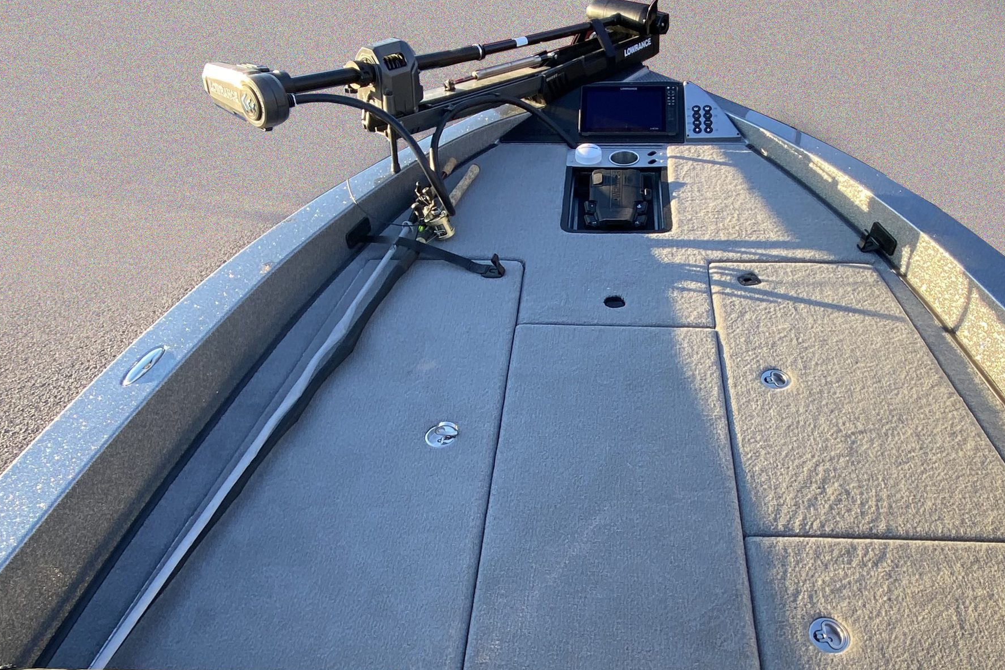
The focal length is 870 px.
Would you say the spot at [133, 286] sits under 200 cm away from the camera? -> no
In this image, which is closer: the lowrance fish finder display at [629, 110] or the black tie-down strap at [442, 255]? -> the black tie-down strap
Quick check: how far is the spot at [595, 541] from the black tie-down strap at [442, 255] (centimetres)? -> 90 cm
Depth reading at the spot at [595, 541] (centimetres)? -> 145 cm
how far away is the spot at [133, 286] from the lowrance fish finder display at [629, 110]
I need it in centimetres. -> 190 cm
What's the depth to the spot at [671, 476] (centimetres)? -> 155 cm
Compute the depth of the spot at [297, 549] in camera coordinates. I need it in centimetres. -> 143 cm
